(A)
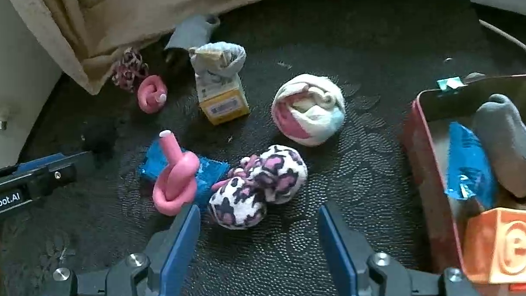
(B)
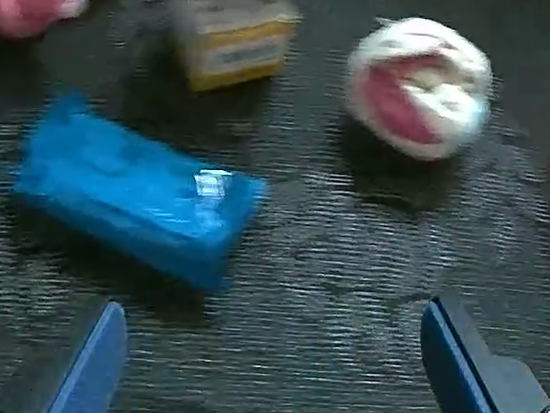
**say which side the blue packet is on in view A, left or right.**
Right.

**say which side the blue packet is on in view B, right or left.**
Left.

